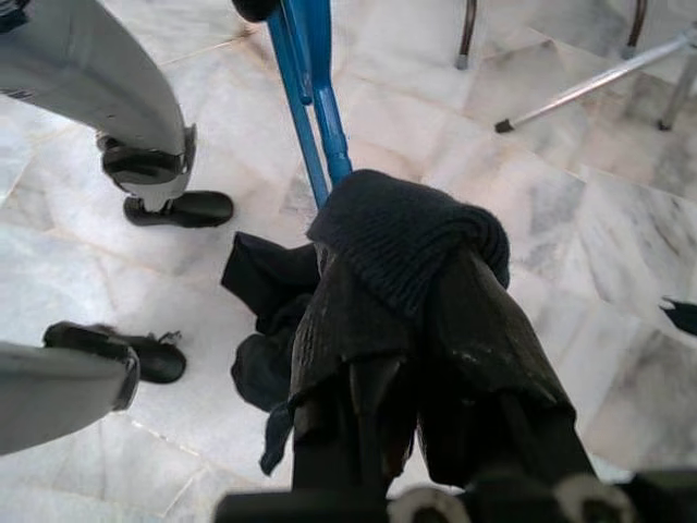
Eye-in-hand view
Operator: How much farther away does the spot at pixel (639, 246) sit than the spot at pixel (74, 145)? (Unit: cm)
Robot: roughly 16 centimetres
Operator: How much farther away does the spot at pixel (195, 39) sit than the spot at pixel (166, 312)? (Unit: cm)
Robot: roughly 13 centimetres
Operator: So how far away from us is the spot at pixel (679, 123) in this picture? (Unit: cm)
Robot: roughly 109 centimetres
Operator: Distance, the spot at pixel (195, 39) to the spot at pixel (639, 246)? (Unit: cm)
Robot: roughly 106 centimetres
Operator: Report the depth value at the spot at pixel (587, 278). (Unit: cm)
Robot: roughly 96 centimetres
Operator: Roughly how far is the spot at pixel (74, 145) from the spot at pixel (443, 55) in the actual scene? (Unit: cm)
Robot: roughly 79 centimetres
